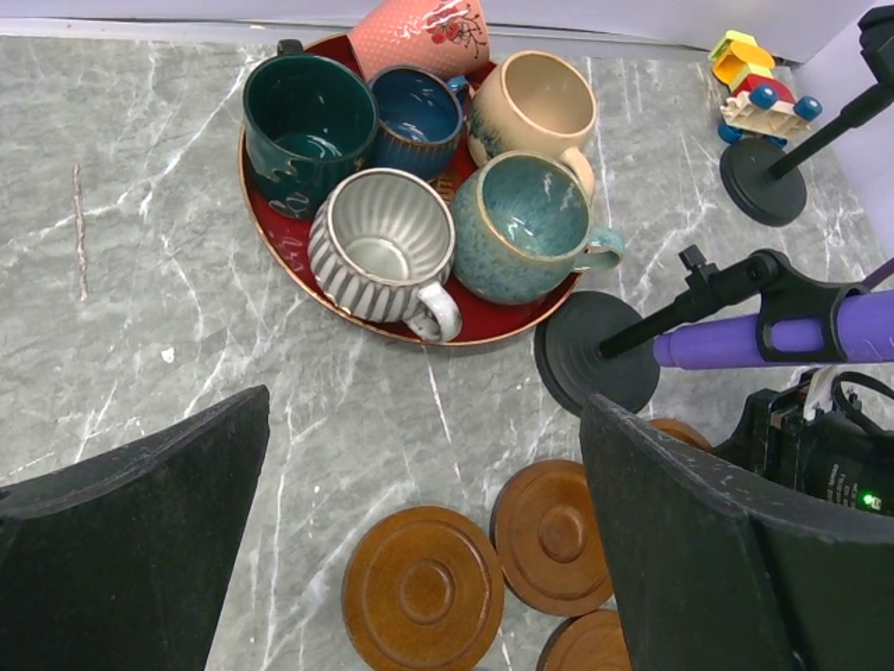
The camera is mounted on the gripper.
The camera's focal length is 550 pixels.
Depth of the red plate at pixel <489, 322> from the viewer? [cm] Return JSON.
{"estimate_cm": 43.9}
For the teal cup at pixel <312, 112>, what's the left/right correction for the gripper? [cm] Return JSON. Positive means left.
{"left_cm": 9.9}
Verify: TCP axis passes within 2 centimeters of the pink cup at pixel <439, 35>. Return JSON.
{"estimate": false}
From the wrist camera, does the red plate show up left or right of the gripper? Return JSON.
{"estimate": "right"}
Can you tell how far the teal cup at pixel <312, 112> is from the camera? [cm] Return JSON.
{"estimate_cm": 41.2}
